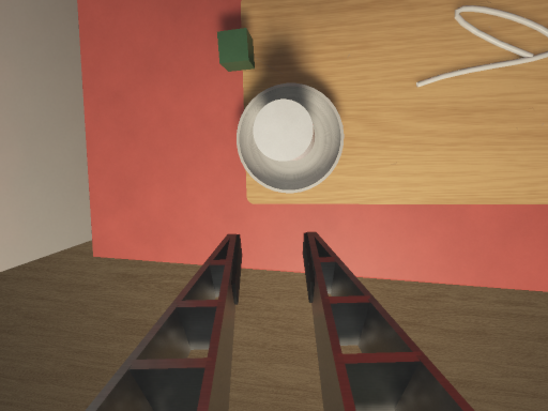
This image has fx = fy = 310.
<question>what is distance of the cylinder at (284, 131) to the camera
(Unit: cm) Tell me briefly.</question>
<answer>24.7 centimetres from the camera.</answer>
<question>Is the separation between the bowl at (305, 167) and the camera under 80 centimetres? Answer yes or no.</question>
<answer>yes</answer>
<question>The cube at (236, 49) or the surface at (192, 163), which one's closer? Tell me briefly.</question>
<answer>It looks like the cube at (236, 49) is nearer.</answer>
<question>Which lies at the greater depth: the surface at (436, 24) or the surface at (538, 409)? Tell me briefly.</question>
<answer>The surface at (538, 409), it's more distant.</answer>
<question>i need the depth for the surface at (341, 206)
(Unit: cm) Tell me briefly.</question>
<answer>Roughly 34.1 centimetres from the viewpoint.</answer>
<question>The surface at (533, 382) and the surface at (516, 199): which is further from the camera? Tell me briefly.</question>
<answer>The surface at (533, 382) is deeper.</answer>
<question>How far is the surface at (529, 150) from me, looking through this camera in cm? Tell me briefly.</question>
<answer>Depth: 30.5 centimetres.</answer>
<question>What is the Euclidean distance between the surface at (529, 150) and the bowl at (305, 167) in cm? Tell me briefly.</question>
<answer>About 22.0 centimetres apart.</answer>
